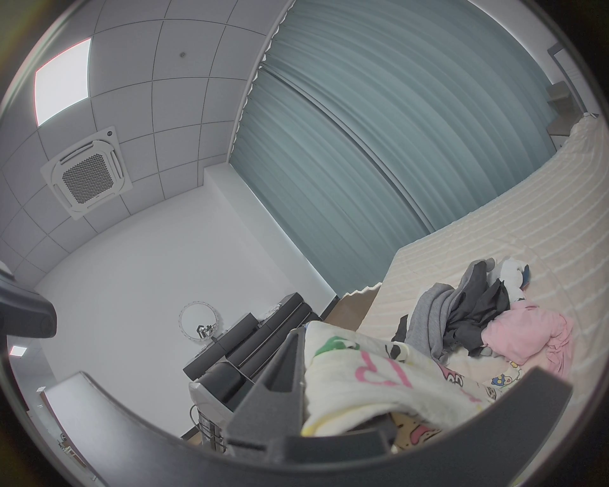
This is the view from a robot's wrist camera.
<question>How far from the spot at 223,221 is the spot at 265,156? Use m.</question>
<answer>1.20 metres</answer>
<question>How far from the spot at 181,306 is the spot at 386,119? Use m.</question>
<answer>2.87 metres</answer>
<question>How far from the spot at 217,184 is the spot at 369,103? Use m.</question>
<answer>2.21 metres</answer>
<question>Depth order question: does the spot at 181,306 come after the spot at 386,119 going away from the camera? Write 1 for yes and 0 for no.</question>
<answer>1</answer>
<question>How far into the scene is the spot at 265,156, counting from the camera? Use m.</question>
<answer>1.95 metres</answer>
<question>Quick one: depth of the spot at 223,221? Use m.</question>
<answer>2.43 metres</answer>
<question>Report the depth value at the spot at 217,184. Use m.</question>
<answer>2.23 metres</answer>
